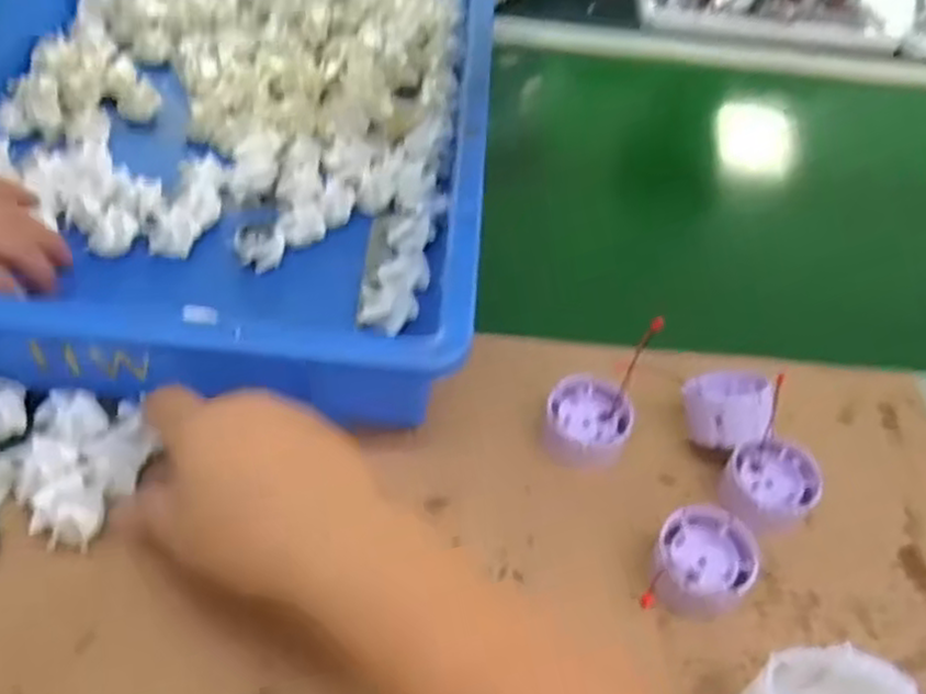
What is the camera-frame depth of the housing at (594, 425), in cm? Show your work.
Opposite edges: (544, 416), (635, 416)
Physical size across the line of sight ≈ 5.0 cm
Size in the image = 635 - 544 = 91 px
Focal length ≈ 800 px
Distance = focal length · physical size / size in the image = 800 · 5.0 / 91 = 44.0 cm
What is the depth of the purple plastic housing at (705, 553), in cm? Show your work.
Opposite edges: (705, 504), (705, 616)
Physical size across the line of sight ≈ 5.4 cm
Size in the image = 616 - 504 = 112 px
Distance = focal length · physical size / size in the image = 800 · 5.4 / 112 = 38.6 cm
